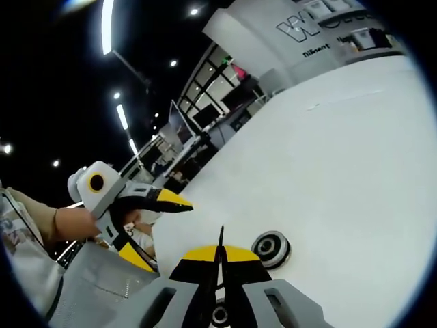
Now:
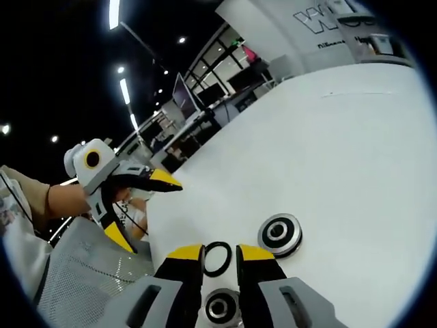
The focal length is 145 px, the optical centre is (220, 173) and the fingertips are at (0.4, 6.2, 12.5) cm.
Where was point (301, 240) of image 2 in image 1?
[289, 252]
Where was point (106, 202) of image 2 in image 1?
[117, 224]
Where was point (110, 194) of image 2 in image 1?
[120, 216]
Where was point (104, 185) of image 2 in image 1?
[111, 208]
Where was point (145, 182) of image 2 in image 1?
[152, 203]
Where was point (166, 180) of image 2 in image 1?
[174, 200]
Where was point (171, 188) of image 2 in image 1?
[181, 209]
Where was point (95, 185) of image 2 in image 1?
[103, 208]
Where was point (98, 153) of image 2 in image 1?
[102, 176]
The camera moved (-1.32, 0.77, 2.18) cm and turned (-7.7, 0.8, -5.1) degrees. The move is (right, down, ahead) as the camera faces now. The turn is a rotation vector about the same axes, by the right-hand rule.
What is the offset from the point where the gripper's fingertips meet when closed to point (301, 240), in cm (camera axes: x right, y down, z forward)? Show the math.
In image 1: (289, 252)
Lens distortion: too large to triangulate
Depth by eye ≈ 11.4 cm
Right of the camera ≈ 7.9 cm
Down from the camera ≈ 6.5 cm
Offset = (right, down, depth) − fingertips = (7.9, 6.5, 11.4) − (0.4, 6.2, 12.5) = (7.5, 0.3, -1.1) cm
Between the fingers? no
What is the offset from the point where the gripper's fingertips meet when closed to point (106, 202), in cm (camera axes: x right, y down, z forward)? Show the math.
In image 1: (117, 224)
Lens distortion: too large to triangulate
Depth by eye ≈ 15.3 cm
Right of the camera ≈ -15.7 cm
Down from the camera ≈ 4.0 cm
Offset = (right, down, depth) − fingertips = (-15.7, 4.0, 15.3) − (0.4, 6.2, 12.5) = (-16.1, -2.2, 2.8) cm
Between the fingers? no
